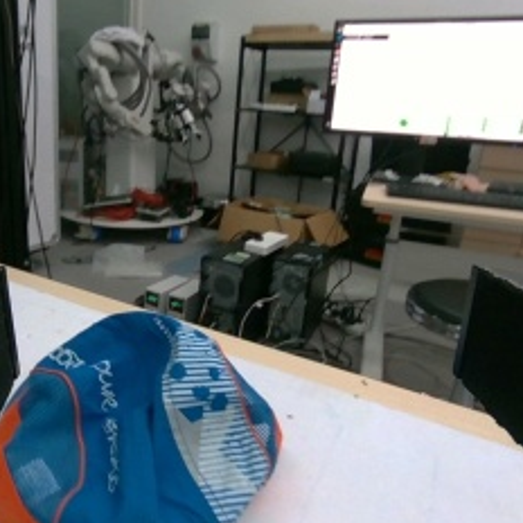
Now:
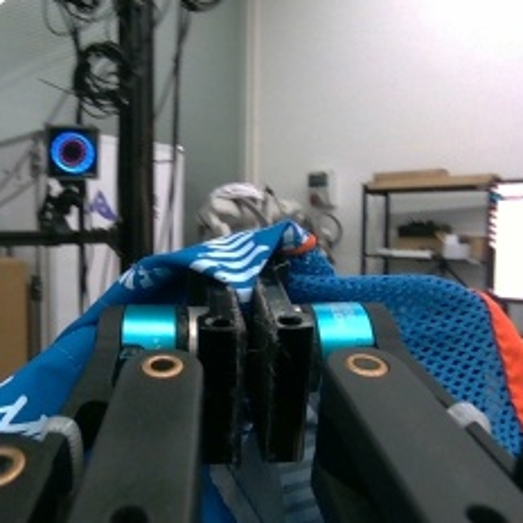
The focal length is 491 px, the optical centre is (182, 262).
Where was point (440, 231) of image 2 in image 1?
[307, 87]
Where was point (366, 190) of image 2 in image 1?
[244, 43]
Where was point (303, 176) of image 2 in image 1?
[187, 28]
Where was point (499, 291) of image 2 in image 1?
[335, 124]
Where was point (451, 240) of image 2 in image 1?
[315, 95]
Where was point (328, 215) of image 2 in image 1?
[208, 69]
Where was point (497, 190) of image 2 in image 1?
[341, 30]
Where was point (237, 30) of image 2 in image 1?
out of view
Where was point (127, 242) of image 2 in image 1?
out of view
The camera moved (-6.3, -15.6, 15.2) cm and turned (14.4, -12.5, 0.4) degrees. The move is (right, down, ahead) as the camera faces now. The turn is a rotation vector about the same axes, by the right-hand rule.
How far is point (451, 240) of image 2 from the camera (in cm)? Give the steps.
Match in image 1: (315, 95)
Lens distortion: small
Without the rotation = (315, 95) rotated by (-14.4, 12.5, -0.4) degrees = (428, 215)
Disparity in y = 215 - 240 = -25 px
Pixels from centre = 215 - 262 = -47 px
Depth = (focal length * move down - pixels from centre * move ahead) / disparity = (491 * (-15.6) - (-47) * 15.2) / (-25) = (-7659.6 - (-714.4)) / (-25) = -6945.2 / (-25) = 277.8 cm
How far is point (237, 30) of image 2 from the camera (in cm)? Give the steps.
Match in image 1: out of view, so can't triangulate
Depth by eye: about 399.0 cm
